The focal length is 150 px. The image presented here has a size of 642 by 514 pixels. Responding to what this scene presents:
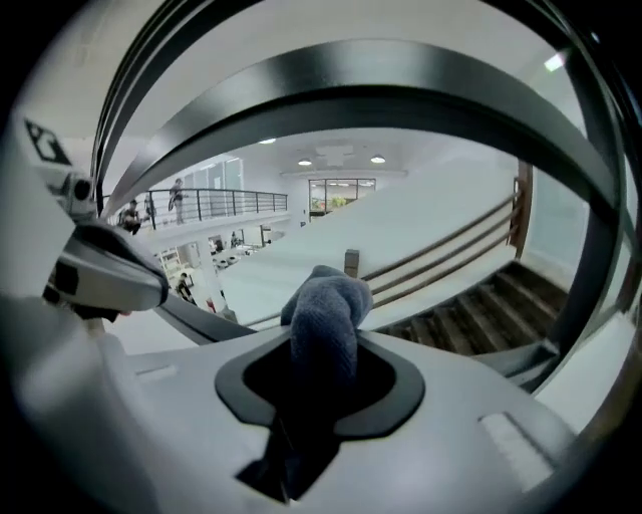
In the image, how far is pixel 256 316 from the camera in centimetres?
222.6

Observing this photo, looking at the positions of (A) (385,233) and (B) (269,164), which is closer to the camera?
(A) (385,233)

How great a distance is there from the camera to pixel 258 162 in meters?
5.145

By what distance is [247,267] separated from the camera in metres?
2.001

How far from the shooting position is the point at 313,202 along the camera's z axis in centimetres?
768.6

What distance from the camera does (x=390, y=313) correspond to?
1.564 metres

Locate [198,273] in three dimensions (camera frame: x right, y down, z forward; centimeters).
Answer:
(-642.6, 105.3, 635.7)

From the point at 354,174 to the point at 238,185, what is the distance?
5094 mm

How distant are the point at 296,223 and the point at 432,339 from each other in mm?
7651

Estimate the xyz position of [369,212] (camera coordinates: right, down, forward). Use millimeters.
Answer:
(439, -394, 1410)

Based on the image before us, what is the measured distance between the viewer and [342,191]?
23.809 feet

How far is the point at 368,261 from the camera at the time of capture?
5.021 feet

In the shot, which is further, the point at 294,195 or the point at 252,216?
the point at 294,195

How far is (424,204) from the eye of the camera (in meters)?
1.246

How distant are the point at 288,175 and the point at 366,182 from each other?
3.867m

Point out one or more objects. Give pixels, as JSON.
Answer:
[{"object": "cloth", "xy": [326, 311]}]

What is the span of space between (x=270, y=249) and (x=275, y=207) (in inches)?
225.05

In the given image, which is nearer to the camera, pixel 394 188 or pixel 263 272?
pixel 394 188
